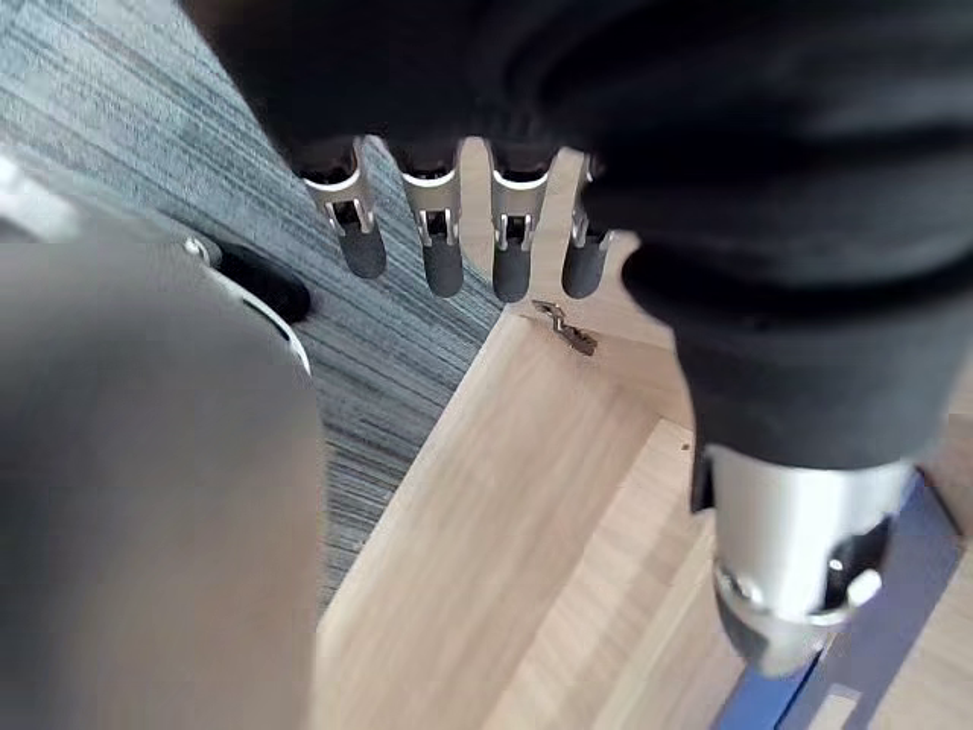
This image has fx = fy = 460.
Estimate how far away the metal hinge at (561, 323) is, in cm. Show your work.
Real span ≈ 10.7 cm
Edges: (534, 299), (594, 353)
Span in pixels = sqrt((594 - 534)^2 + (353 - 299)^2) = 81 px
Distance from the camera = focal length * real span / span in pixels = 460 * 10.7 / 81 = 60.8 cm
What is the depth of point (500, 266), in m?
0.180
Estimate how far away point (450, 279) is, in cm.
17.9
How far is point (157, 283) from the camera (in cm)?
15.1
